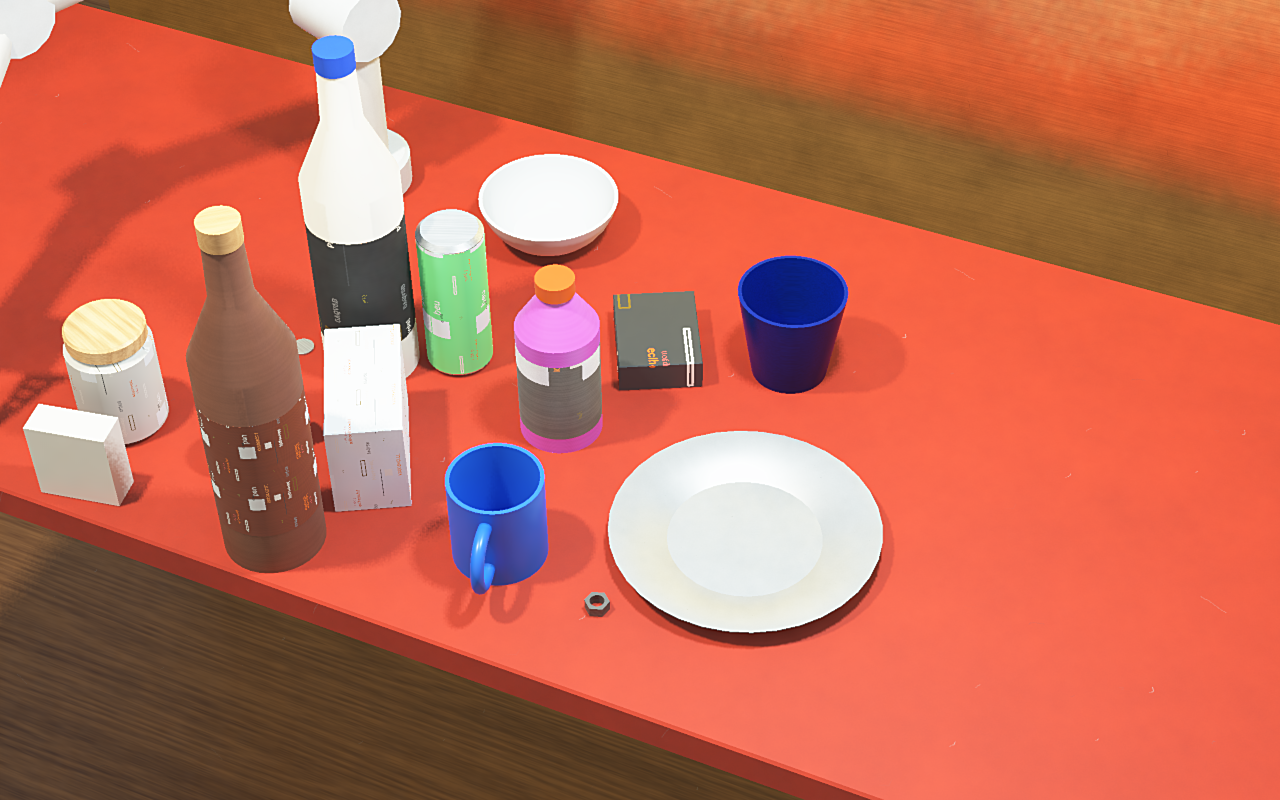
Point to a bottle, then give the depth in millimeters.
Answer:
(355, 210), 1603 millimeters

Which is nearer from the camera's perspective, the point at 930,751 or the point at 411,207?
the point at 930,751

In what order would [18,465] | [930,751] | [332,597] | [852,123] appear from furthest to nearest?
[852,123], [18,465], [332,597], [930,751]

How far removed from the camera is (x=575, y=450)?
1675mm

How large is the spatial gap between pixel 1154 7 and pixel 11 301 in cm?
97.0

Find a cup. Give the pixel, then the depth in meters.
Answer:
(791,303), 1.737 meters

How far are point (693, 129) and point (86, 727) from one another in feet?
3.51

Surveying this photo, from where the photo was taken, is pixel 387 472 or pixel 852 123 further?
pixel 852 123

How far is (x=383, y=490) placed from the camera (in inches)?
63.75

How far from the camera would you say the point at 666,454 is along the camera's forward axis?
1650 mm

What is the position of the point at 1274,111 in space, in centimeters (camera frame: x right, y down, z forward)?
(51.4, -23.4, 175.3)

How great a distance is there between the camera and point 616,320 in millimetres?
1745

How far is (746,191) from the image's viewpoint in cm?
190.7

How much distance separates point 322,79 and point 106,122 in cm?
51.1

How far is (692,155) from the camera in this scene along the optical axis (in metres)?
2.05

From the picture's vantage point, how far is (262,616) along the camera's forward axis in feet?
8.70

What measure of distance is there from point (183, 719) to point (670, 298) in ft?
3.48

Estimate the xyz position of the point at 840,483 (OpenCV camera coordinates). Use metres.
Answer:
(0.151, 0.063, 1.629)

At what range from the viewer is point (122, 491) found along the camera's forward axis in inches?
64.45
